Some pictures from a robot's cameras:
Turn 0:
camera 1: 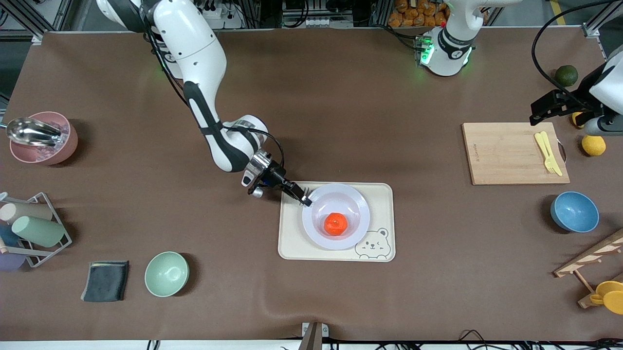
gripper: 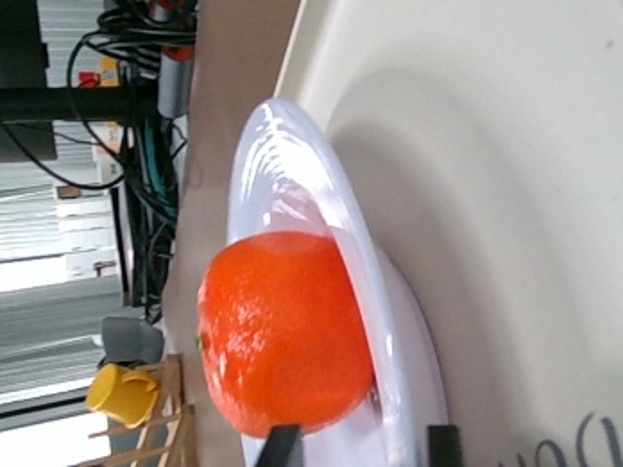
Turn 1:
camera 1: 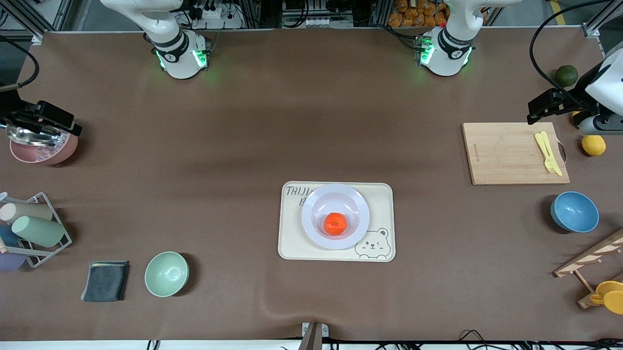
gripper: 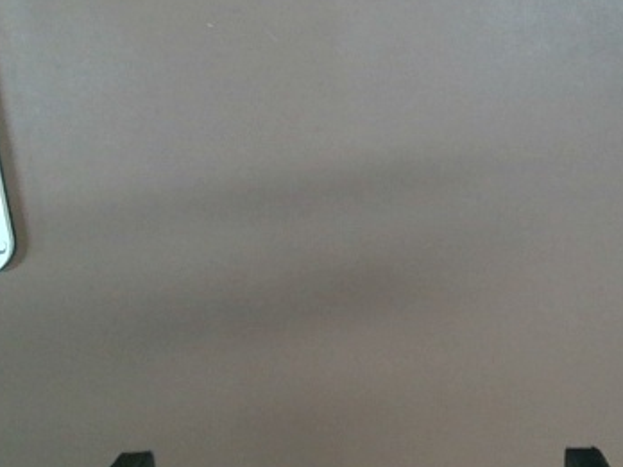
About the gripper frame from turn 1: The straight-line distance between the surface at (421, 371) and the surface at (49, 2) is 0.47 m.
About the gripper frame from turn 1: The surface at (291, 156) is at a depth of 0.62 m.
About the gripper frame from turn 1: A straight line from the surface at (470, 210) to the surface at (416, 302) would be 0.10 m long.
